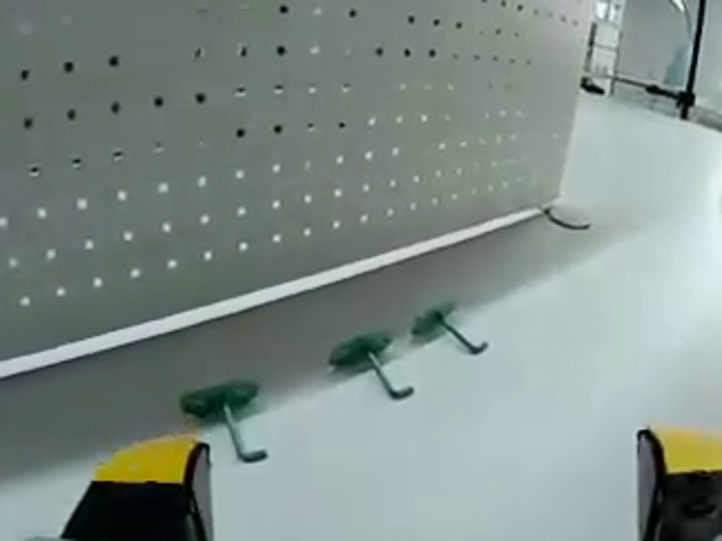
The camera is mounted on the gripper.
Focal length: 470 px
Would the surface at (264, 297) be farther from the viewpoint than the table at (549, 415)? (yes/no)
yes
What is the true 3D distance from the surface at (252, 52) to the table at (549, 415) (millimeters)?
282 mm
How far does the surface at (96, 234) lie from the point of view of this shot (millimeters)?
251 mm
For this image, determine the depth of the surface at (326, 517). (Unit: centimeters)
20.1 cm
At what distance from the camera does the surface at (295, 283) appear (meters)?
0.359 m
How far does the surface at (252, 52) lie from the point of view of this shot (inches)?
10.1 in
